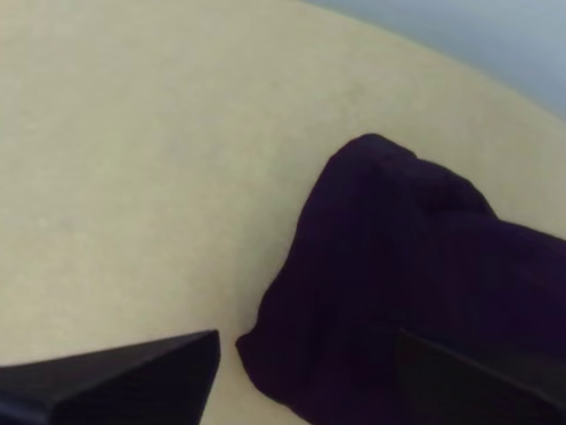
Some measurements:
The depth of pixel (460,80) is 24.8 cm.
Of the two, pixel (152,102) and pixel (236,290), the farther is pixel (152,102).
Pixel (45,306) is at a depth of 15.6 cm.
